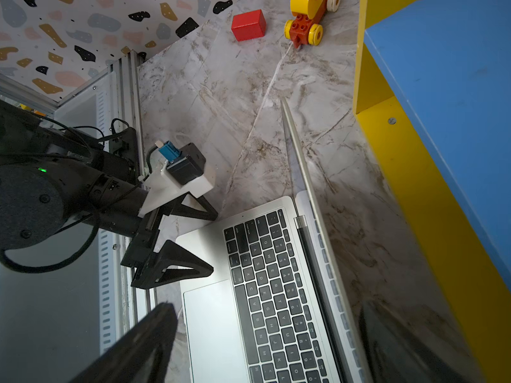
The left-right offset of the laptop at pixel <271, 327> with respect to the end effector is 0.002 m right.
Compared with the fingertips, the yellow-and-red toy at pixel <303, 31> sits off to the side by 0.053 m right.
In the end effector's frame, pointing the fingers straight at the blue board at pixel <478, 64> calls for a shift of 0.147 m right and 0.094 m up.
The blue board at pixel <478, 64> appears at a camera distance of 0.152 m.
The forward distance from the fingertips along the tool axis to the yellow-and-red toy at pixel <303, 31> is 0.358 m.
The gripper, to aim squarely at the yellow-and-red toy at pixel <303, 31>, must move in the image up.
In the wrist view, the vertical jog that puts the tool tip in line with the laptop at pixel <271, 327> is 0.197 m down.
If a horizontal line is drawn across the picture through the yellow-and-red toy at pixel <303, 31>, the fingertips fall below it.
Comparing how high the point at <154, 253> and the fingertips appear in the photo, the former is higher.
